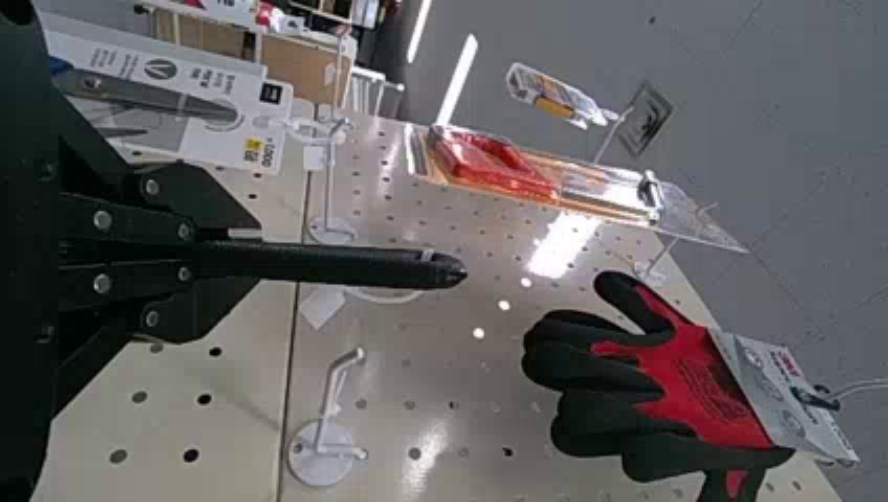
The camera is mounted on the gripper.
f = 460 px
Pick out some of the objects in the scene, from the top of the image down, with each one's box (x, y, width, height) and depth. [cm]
white pegboard hook: [310, 107, 48, 138]; 35.0 cm
red packaged tool: [429, 126, 130, 77]; 31.7 cm
white pegboard hook: [632, 203, 86, 84]; 46.9 cm
red and black glove: [521, 272, 273, 230]; 21.0 cm
white pegboard hook: [289, 347, 80, 140]; 22.9 cm

